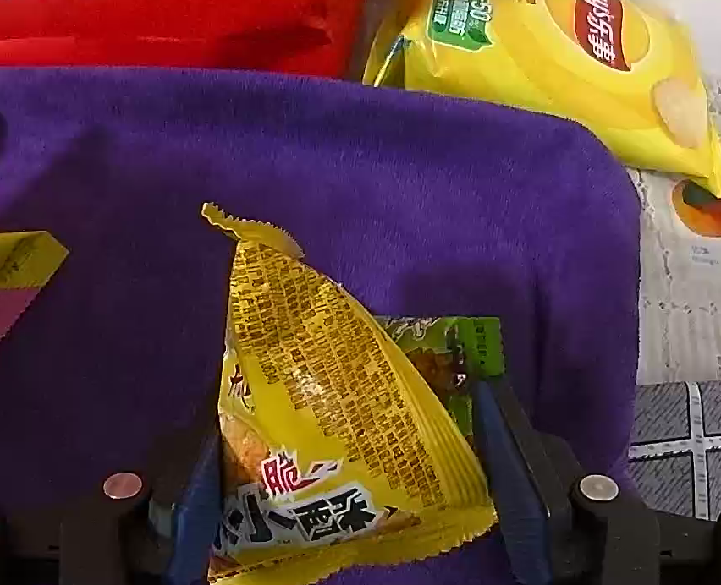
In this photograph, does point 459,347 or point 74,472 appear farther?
point 74,472

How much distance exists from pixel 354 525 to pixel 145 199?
170mm

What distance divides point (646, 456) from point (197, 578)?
0.536ft

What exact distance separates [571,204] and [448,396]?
0.112m

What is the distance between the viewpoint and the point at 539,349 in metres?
0.180

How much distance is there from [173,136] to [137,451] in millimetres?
137

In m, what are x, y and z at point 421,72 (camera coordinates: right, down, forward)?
(0.026, -0.092, 0.205)

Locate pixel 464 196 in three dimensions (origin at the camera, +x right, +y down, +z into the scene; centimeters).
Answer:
(4.3, -3.9, 20.8)

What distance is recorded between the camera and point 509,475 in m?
0.086

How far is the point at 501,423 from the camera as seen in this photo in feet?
0.309

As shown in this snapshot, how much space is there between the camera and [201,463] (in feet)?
0.278

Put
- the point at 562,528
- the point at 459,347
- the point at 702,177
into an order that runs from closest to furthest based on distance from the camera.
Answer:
the point at 562,528 < the point at 459,347 < the point at 702,177

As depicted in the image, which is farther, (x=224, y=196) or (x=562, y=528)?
(x=224, y=196)

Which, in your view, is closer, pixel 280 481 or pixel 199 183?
pixel 280 481

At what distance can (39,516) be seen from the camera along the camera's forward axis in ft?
0.233

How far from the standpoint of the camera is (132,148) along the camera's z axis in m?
0.219

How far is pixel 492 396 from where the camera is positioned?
101 millimetres

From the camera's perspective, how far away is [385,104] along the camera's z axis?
199 mm

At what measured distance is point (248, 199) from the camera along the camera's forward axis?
0.685ft

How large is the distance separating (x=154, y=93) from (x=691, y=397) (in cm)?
26.0

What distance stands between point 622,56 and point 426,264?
143 mm

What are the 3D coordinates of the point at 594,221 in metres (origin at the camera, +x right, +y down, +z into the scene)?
(0.089, -0.026, 0.183)

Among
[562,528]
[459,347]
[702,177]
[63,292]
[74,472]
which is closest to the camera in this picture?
[562,528]
